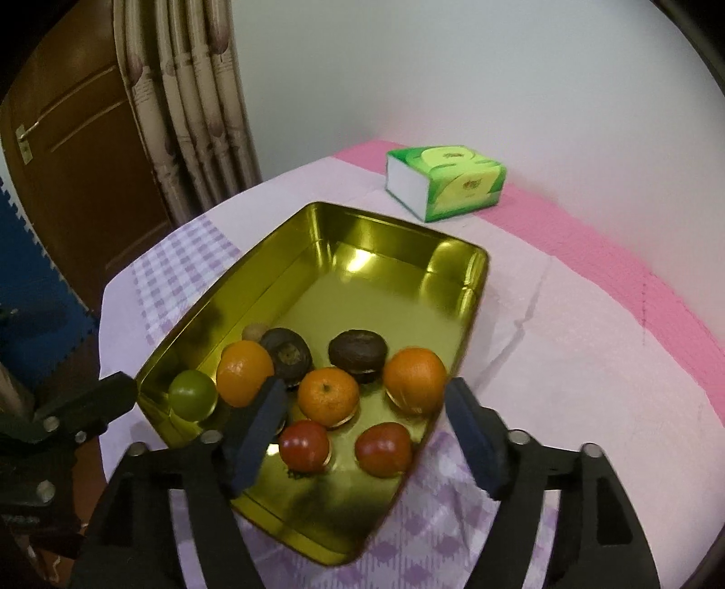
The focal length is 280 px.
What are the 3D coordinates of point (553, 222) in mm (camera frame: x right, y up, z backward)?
(271, 122, -319)

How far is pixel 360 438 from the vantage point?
0.15 m

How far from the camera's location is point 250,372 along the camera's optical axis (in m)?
0.14

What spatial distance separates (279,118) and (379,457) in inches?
36.43

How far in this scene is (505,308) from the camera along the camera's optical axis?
0.741 feet

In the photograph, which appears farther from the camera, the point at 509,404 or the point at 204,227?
the point at 204,227

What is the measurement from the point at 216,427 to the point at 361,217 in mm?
210

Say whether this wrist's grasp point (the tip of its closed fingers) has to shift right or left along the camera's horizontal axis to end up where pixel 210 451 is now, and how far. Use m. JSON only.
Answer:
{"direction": "left", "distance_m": 0.046}

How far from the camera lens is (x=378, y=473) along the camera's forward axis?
137 mm

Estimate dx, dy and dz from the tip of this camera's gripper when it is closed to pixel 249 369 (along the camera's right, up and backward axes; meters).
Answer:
(-0.064, 0.002, -0.012)

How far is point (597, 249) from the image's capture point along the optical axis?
11.10 inches

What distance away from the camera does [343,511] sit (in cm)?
13.3

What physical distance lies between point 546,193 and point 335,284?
1.206ft

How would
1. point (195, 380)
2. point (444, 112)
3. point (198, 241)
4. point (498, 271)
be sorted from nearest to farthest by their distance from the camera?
point (195, 380) → point (498, 271) → point (198, 241) → point (444, 112)

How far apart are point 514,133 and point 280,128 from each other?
713mm

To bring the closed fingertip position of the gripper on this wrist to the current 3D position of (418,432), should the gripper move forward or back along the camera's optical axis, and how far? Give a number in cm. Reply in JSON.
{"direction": "forward", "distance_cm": 3.5}

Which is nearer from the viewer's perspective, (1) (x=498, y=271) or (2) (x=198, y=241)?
(1) (x=498, y=271)

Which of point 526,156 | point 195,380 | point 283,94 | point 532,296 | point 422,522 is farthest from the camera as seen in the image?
point 283,94

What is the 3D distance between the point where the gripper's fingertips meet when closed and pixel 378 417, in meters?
0.06

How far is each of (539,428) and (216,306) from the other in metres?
0.26

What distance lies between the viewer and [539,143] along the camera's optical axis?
307 mm

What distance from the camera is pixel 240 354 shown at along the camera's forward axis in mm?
145

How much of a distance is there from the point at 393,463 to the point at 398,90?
57.4 centimetres

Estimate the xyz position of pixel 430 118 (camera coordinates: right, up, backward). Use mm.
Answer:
(122, 344, -414)

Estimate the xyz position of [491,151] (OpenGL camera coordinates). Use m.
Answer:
(0.212, 0.259, -0.378)

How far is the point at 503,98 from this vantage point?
0.978 ft

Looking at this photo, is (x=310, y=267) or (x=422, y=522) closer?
(x=422, y=522)
